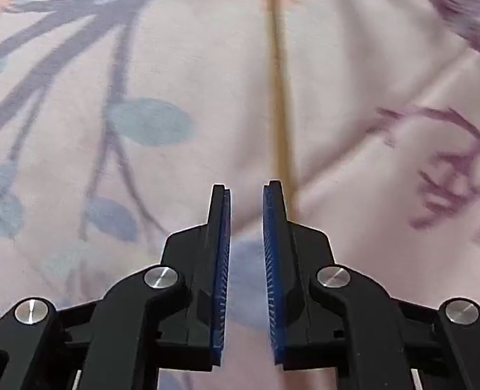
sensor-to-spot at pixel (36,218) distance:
17.8cm
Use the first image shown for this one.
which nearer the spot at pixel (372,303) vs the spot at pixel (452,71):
the spot at pixel (372,303)
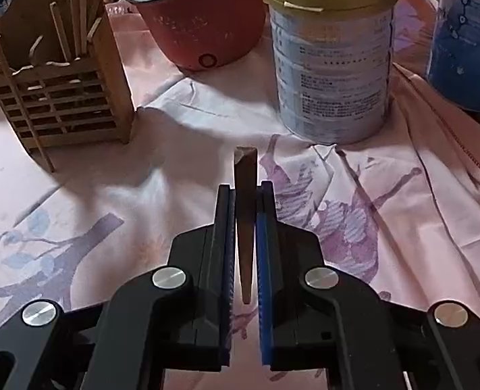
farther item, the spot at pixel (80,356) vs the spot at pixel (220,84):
the spot at pixel (220,84)
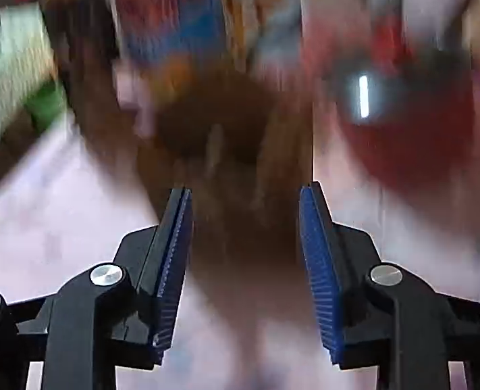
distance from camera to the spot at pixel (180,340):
36.3cm
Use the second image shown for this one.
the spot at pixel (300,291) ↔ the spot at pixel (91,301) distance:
30.5cm
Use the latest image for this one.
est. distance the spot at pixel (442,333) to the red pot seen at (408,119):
32.5cm
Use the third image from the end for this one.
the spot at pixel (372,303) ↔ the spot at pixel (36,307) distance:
6.3cm
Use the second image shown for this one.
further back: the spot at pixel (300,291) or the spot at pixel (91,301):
the spot at pixel (91,301)
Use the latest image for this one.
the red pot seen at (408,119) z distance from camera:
35.8cm
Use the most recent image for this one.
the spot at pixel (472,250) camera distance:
37.5cm
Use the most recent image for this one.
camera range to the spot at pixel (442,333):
7.0cm
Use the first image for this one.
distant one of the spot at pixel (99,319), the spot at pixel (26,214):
the spot at pixel (26,214)
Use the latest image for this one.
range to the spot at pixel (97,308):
7.9cm
